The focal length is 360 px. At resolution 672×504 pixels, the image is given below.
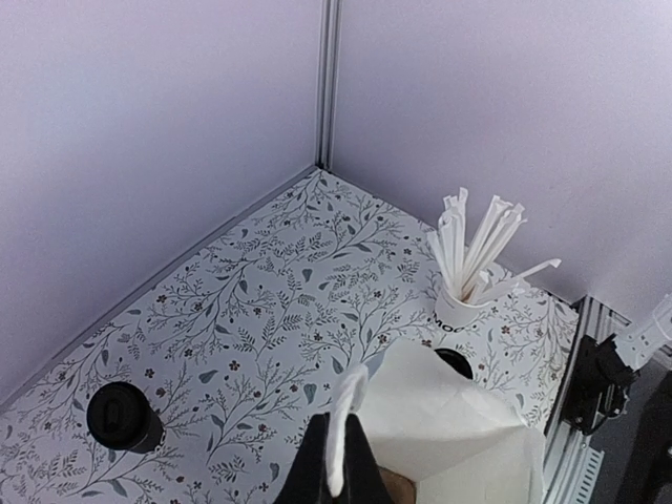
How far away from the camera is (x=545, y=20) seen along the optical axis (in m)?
0.43

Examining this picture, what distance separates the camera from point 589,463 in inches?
16.22

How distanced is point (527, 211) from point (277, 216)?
0.53m

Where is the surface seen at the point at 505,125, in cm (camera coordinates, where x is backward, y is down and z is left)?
(-58.9, -22.7, -32.2)

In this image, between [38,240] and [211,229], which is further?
[211,229]

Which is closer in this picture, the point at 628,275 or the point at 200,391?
the point at 200,391

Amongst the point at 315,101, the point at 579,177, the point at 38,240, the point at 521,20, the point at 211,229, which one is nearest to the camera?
the point at 38,240

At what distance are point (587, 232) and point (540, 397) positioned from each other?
0.34m

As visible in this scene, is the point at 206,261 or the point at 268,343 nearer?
the point at 268,343

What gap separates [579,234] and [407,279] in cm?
36.9

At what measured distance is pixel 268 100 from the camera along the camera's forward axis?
671 millimetres

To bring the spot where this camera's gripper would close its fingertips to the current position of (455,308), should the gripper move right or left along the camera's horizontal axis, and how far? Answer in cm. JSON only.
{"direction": "right", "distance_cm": 18.5}

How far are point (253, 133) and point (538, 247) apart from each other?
2.109 feet

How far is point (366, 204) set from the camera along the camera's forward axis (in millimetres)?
805

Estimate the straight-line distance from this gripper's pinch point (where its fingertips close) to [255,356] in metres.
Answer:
0.48

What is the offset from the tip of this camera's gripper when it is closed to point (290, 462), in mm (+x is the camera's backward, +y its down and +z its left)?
(-337, 245, 59)

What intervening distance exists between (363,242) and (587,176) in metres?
0.46

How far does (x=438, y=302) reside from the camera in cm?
56.1

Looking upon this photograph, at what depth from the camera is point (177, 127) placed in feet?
1.75

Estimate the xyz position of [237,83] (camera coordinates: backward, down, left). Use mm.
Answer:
(-587, -296, 172)

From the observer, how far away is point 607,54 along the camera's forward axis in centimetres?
39.5

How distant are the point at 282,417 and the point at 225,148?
1.594ft

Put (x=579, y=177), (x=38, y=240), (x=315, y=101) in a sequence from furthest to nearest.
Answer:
(x=315, y=101) → (x=579, y=177) → (x=38, y=240)

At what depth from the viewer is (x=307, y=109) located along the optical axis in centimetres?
78.9

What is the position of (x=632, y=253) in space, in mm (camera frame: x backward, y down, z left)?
(-539, 13, -595)

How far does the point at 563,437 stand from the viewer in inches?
17.70

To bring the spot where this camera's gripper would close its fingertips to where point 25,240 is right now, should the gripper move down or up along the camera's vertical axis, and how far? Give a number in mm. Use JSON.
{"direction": "up", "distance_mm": 61}
